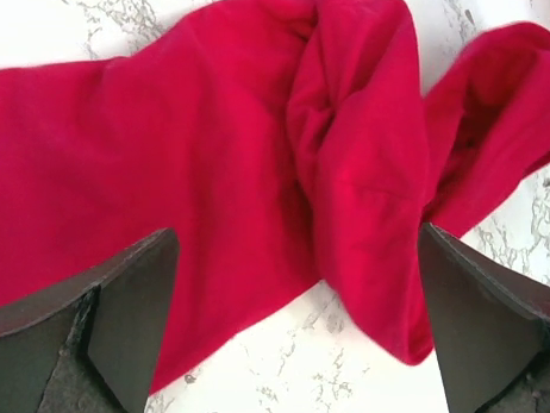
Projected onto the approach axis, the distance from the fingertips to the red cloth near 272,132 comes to 12.4 cm.
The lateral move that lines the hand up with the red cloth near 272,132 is 1.6 cm to the left.
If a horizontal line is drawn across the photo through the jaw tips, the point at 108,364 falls below it.
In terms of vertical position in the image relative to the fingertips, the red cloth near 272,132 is further up.
